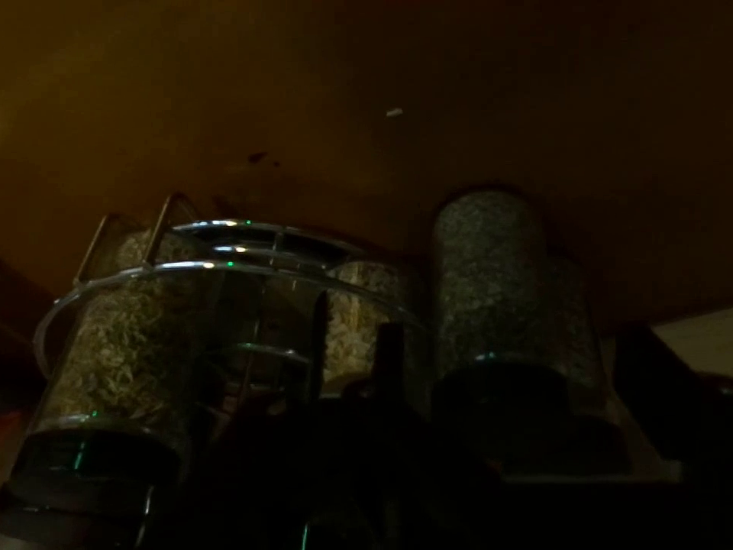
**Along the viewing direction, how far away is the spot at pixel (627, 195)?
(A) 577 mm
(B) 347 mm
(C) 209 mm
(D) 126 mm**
C

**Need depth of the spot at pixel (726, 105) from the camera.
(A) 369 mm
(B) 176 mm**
B

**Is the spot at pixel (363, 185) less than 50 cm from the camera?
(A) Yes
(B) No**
A

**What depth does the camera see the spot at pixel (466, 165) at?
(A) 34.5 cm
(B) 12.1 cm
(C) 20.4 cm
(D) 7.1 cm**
C

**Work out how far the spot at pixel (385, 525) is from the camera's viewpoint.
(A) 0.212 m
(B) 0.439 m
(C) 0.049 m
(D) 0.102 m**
D

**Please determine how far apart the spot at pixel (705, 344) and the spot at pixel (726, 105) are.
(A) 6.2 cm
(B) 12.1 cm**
B

